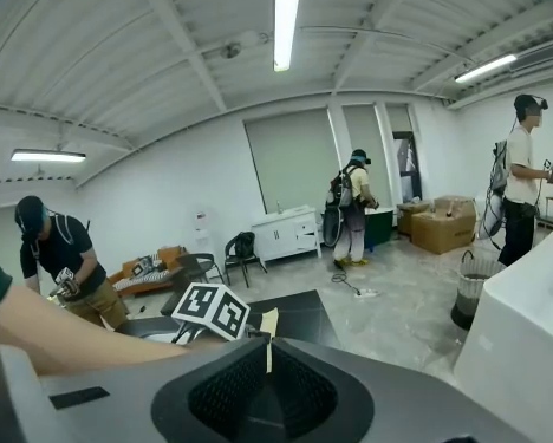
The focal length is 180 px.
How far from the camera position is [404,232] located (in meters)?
2.749

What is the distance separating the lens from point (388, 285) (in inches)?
61.95

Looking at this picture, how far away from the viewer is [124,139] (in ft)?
8.323

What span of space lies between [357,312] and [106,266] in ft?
16.109

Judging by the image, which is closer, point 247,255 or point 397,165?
point 247,255

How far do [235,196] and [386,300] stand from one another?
8.852 feet

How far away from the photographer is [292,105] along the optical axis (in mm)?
3000

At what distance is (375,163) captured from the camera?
3.232 metres

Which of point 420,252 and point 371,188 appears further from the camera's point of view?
point 371,188

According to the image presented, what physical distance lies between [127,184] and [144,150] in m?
0.760

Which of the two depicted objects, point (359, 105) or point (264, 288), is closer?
point (264, 288)

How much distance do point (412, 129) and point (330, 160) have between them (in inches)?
85.73

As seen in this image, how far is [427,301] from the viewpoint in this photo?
116.4 centimetres

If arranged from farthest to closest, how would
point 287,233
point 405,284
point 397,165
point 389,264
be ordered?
point 397,165 > point 287,233 > point 389,264 > point 405,284

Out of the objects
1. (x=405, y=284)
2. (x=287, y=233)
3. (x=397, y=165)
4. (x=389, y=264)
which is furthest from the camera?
(x=397, y=165)

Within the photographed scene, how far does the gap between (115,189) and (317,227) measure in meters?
3.989

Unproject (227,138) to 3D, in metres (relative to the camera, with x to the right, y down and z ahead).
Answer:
(-0.840, -1.458, 2.989)

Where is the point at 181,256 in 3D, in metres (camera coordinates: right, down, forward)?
(-1.234, 0.434, 2.113)

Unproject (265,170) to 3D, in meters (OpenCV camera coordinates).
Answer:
(-0.198, -0.912, 3.186)

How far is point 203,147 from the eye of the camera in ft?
9.753

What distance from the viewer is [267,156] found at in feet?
10.379

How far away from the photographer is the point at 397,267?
1.855 metres

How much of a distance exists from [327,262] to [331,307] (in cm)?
106.7
